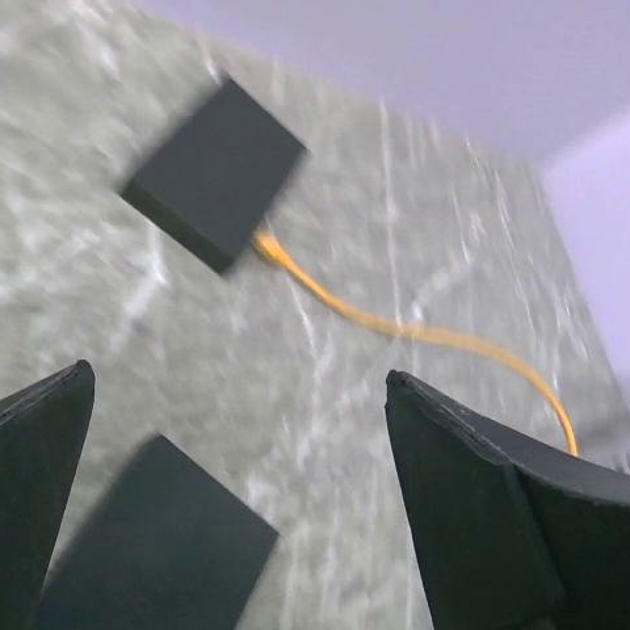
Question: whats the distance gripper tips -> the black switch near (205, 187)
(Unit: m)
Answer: 0.256

